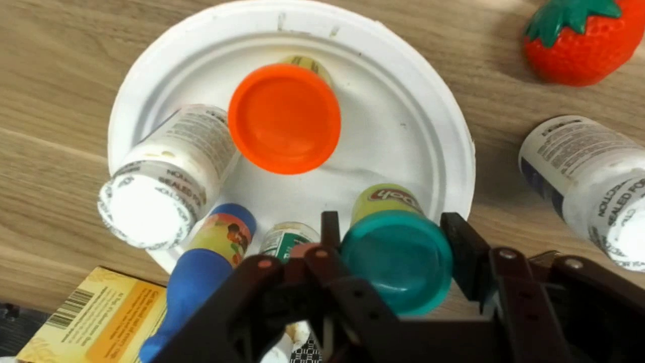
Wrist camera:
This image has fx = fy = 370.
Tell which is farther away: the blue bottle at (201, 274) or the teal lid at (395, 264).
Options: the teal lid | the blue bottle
the blue bottle
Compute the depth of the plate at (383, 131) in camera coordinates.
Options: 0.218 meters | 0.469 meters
0.218 meters
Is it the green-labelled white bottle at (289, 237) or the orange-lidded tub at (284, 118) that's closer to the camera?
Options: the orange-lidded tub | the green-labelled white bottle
the orange-lidded tub
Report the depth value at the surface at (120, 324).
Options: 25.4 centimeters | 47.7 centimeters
25.4 centimeters
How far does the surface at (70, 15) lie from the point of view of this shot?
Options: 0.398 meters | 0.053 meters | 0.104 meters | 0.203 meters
0.203 meters
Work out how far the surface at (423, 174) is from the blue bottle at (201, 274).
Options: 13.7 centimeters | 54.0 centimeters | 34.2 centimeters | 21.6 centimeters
13.7 centimeters
